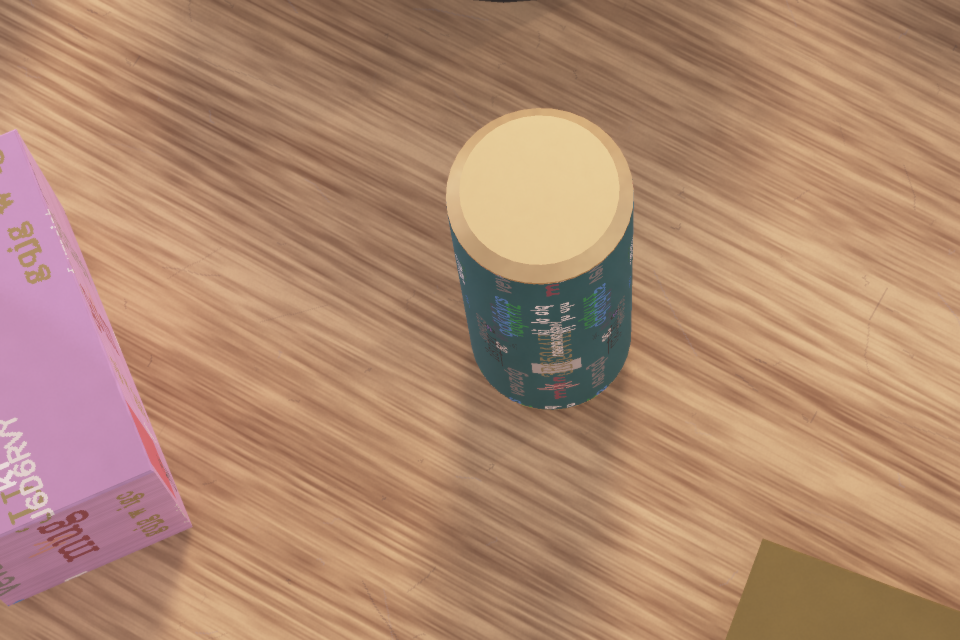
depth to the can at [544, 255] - 68 cm
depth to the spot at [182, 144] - 84 cm
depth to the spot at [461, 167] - 69 cm
